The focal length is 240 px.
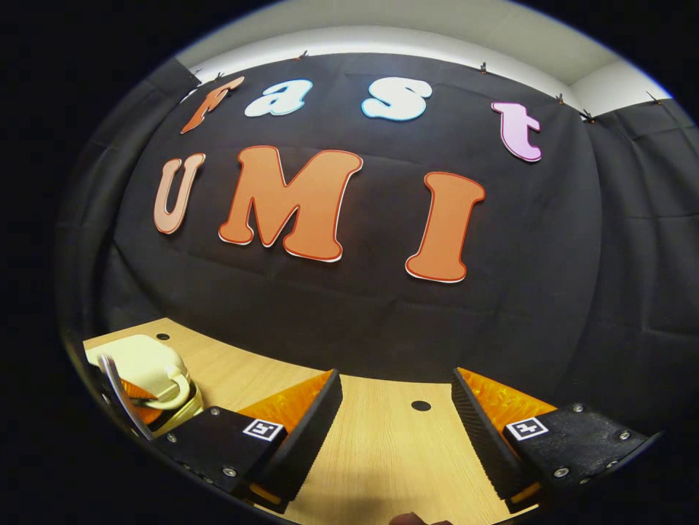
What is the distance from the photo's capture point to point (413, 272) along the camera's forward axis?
51.2 centimetres

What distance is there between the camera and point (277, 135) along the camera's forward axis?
1.735 ft

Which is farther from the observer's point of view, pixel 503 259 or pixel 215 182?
pixel 215 182

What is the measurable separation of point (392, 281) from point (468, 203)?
0.275 m

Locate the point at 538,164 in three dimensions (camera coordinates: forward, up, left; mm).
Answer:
(442, 325, -507)

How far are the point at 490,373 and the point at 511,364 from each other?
73mm

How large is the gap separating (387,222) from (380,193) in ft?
0.254

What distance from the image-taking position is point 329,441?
0.336 meters

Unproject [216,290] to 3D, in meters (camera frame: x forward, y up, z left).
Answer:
(0.586, -0.084, 0.381)

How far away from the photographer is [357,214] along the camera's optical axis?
0.511 metres

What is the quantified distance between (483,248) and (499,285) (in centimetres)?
11.8

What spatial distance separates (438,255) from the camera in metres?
0.501

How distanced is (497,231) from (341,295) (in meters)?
0.416

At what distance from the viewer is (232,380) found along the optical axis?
476 millimetres

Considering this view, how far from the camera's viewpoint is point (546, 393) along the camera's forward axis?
1.596 ft

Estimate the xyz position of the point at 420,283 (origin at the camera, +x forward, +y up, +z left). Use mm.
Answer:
(515, -54, -161)

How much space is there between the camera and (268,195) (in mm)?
528

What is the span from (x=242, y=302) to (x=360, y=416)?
0.438m

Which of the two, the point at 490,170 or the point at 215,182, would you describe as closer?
the point at 490,170

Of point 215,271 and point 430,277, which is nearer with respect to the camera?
point 430,277

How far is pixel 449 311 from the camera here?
1.701ft
